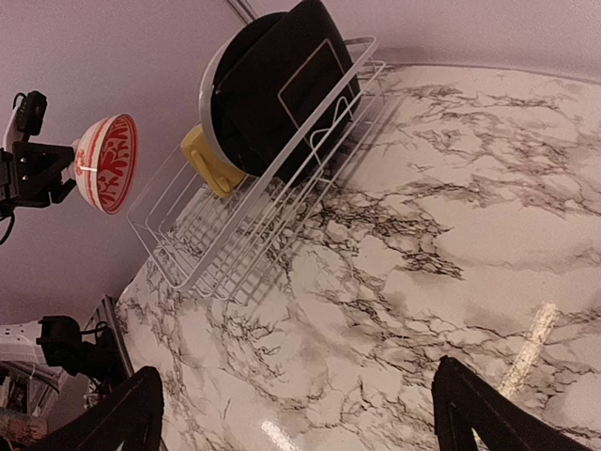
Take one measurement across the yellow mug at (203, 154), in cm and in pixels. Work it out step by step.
Real size ≈ 11.5 cm
Edges: (186, 136), (234, 187)
Size in the image = √((234 - 186)² + (187 - 136)²) = 70 px
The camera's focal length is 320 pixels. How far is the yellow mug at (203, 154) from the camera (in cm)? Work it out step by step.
Distance from the camera = focal length × real size / size in the image = 320 × 11.5 / 70 = 52.6 cm
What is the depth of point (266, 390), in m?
0.320
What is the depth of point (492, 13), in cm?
32.2
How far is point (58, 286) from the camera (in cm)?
58.4
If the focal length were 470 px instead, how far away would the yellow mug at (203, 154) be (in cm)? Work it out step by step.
Distance from the camera = focal length × real size / size in the image = 470 × 11.5 / 70 = 77.2 cm
